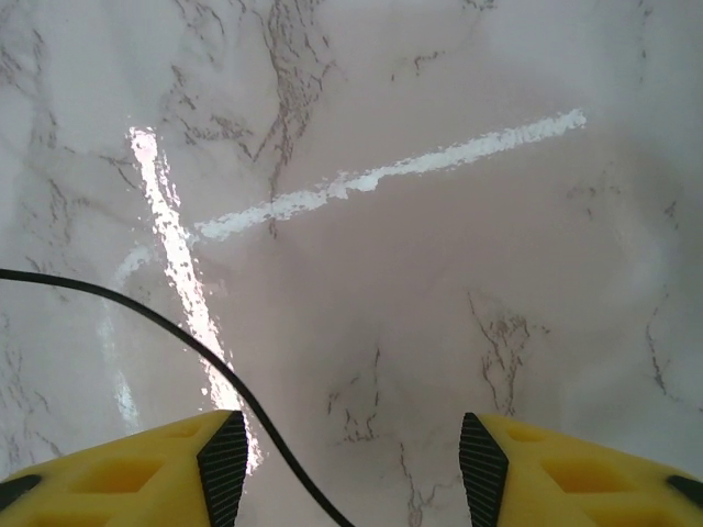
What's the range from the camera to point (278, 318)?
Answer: 0.12 m
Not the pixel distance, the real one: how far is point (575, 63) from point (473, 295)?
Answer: 0.06 m
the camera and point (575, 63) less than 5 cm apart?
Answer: no
